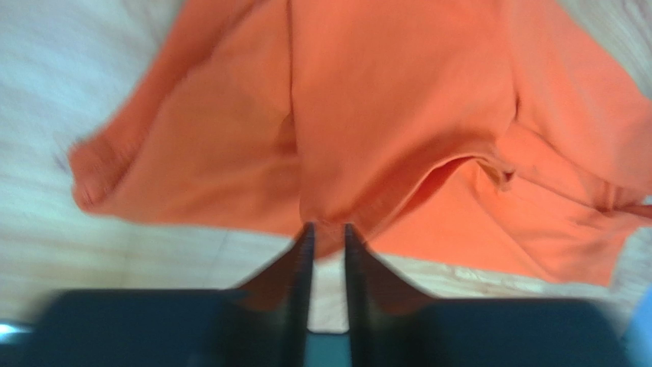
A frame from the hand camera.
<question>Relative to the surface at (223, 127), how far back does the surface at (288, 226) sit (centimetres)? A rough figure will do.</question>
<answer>Roughly 4 centimeters.</answer>
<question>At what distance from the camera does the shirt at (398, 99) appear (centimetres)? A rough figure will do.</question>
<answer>20 centimeters from the camera.</answer>
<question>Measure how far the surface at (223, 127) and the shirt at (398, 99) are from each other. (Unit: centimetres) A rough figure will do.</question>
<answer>approx 10 centimeters</answer>
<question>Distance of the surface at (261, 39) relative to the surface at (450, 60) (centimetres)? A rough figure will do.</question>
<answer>Straight line: 12 centimeters.</answer>
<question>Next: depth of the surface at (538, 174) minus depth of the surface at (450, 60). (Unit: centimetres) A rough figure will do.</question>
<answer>About 10 centimeters.</answer>
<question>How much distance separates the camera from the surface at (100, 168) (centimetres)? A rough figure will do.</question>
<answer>Depth: 16 centimeters.</answer>
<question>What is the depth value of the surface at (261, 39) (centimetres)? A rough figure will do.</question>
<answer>About 16 centimeters from the camera.</answer>
